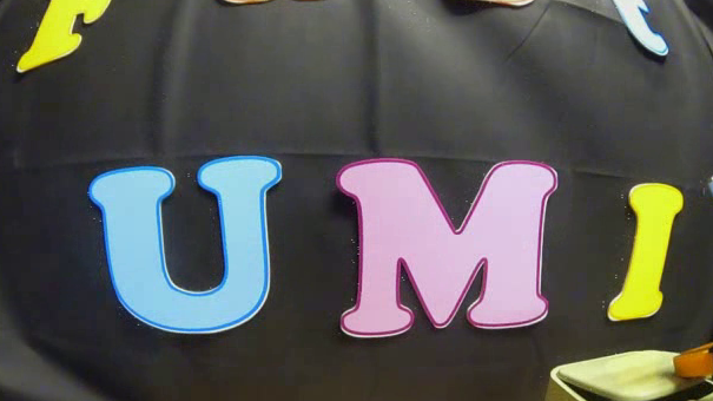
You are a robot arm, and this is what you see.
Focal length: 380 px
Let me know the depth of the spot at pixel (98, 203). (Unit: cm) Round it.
That's 52 centimeters.
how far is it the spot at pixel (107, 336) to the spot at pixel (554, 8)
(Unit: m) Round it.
It's about 1.13 meters.
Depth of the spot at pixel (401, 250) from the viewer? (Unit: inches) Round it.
That's 22 inches.
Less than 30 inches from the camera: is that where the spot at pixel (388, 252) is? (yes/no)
yes
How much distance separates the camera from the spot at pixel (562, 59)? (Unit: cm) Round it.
About 60 centimeters from the camera.
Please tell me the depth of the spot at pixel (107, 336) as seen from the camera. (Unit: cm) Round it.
The spot at pixel (107, 336) sits about 52 centimeters away.
